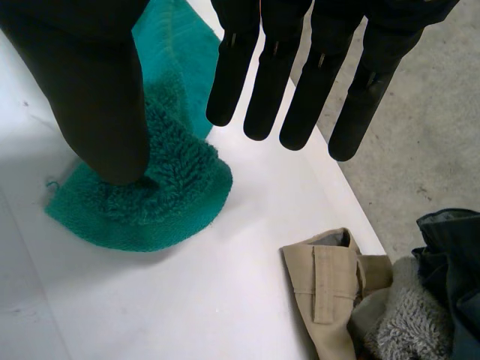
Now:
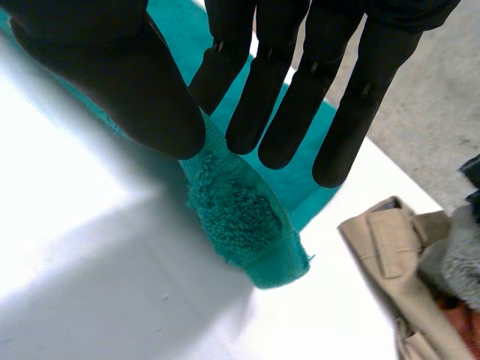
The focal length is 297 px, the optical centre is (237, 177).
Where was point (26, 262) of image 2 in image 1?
out of view
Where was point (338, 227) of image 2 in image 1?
[280, 249]
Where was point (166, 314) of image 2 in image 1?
[16, 336]
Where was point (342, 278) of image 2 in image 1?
[268, 312]
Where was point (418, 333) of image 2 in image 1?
out of view
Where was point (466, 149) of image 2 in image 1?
[421, 198]
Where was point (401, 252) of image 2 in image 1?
[338, 297]
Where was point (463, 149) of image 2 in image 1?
[418, 197]
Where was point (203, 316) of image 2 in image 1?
[74, 344]
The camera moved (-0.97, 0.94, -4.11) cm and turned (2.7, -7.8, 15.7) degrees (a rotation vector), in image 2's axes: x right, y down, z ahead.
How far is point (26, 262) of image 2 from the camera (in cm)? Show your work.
In image 1: out of view, so can't triangulate
Estimated depth ≈ 13.9 cm
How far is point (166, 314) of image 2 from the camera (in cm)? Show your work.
In image 1: (16, 336)
Lens distortion: small
Without the rotation = (16, 336) rotated by (-2.7, 7.8, -15.7) degrees = (116, 388)
Disparity in y = 388 - 314 = 74 px
Pixels from centre = 388 - 177 = 211 px
Depth = (focal length · move down - pixels from centre · move ahead) / disparity = (297 · 0.94 - 211 · (-4.11)) / 74 = (279.18 - (-867.21)) / 74 = 1146.39 / 74 = 15.5 cm
